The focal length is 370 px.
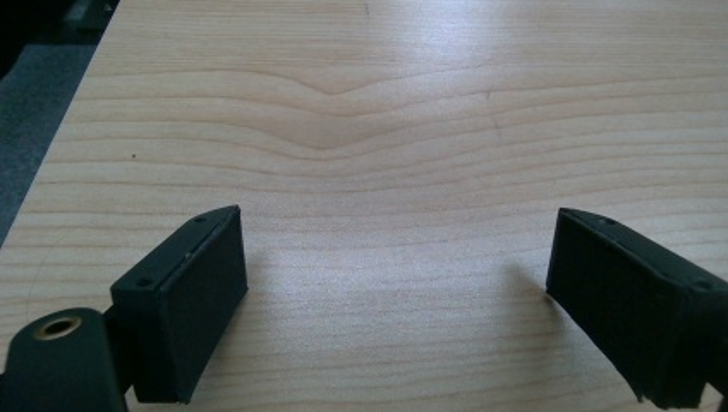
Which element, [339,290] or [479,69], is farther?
[479,69]

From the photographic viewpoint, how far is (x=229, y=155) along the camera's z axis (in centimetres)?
12.1

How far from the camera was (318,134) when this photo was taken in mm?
126

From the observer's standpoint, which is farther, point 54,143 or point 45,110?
point 45,110

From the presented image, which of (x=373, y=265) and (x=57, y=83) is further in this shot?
(x=57, y=83)

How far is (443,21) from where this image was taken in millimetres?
157

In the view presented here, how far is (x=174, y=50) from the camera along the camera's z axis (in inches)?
5.68

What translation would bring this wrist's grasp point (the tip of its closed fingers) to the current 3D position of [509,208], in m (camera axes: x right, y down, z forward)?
(0.035, -0.007, 0.001)

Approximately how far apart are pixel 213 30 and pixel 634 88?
0.167 m

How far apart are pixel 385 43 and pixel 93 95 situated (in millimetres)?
110

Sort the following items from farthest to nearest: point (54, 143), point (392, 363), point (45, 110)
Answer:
point (45, 110) > point (54, 143) > point (392, 363)

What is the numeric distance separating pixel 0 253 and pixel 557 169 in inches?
6.60

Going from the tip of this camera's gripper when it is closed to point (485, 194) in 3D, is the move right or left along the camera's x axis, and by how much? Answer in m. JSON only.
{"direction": "right", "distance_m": 0.028}

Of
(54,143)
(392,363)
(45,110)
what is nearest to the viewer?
(392,363)

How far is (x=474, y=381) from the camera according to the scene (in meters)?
0.091

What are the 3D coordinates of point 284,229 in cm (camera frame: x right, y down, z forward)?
(-2.3, 0.7, 10.9)

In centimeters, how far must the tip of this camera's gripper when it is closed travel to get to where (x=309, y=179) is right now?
3.1

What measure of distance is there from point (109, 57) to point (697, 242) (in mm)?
211

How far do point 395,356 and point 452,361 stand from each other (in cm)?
1.4

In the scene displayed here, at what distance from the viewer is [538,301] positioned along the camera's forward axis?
0.101 m

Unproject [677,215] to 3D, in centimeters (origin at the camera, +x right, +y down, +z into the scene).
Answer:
(9.7, 0.3, 11.5)

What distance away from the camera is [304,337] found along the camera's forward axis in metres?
0.095

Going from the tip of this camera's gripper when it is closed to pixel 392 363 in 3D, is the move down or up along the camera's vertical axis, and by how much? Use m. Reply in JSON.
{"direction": "down", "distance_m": 0.032}

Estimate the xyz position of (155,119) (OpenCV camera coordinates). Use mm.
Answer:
(-72, -30, 128)

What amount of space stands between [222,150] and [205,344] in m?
0.069

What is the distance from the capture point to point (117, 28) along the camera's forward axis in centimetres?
15.0

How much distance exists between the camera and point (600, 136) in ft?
0.423
